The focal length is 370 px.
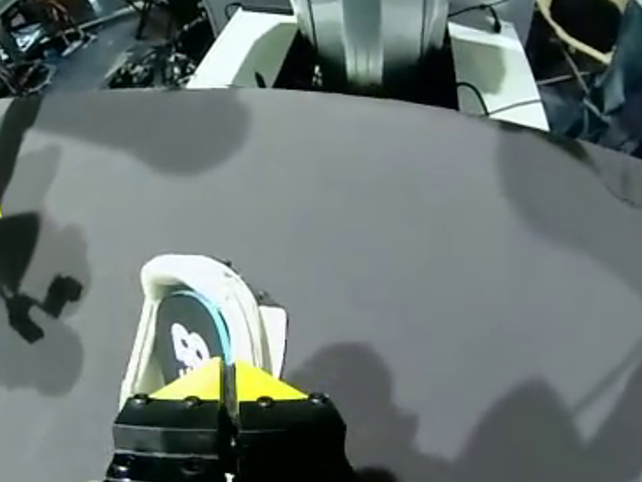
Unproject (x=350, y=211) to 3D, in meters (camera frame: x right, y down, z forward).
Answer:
(0.028, -0.026, 0.341)

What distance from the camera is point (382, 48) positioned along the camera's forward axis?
639mm

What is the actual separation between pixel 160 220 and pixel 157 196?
0.110ft

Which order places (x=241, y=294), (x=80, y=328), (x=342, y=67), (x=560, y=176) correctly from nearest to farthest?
(x=241, y=294) < (x=80, y=328) < (x=560, y=176) < (x=342, y=67)

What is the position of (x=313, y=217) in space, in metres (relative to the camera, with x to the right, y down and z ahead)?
(-0.006, -0.022, 0.341)

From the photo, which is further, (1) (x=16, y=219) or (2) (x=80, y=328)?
(1) (x=16, y=219)

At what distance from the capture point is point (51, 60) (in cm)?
193.8

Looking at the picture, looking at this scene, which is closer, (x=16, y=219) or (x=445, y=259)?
(x=445, y=259)

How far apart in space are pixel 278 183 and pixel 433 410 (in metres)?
0.25

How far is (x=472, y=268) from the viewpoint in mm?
308

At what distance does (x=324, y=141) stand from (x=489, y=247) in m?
0.20

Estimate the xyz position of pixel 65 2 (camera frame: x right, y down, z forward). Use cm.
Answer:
(-190.4, -190.7, 196.7)

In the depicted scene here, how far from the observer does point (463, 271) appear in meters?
0.31

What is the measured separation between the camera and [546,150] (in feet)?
1.18

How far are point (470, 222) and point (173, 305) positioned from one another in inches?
10.35

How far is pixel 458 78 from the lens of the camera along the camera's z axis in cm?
72.9

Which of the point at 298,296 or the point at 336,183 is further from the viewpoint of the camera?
the point at 336,183

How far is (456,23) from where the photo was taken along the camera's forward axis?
843 millimetres

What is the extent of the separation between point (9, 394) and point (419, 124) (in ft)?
1.73

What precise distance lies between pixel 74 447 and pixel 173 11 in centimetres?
251.4

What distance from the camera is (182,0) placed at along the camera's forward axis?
190.4cm

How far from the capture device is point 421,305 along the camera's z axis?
0.30m

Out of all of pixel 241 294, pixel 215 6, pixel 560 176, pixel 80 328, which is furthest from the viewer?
pixel 215 6
